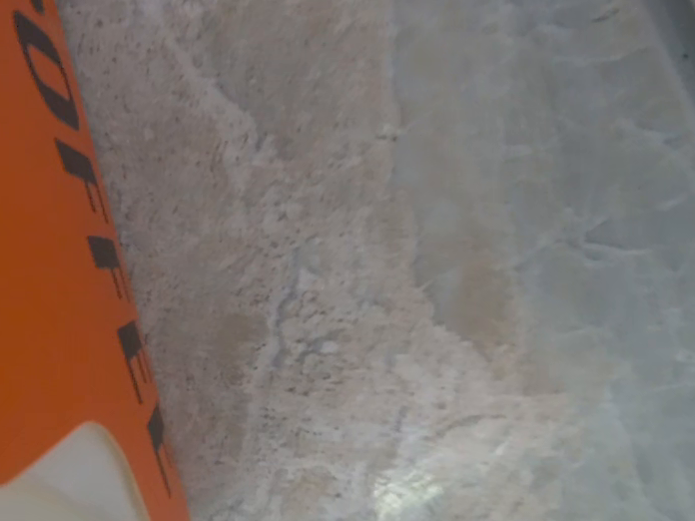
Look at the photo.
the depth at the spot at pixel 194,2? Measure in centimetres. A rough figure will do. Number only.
14
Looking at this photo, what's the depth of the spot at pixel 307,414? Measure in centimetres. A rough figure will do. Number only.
14
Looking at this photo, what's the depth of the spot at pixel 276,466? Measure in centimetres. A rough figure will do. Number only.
14
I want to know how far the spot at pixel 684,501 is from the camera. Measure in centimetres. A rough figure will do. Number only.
15
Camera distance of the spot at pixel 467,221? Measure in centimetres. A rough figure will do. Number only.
15
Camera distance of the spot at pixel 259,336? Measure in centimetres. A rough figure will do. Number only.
14
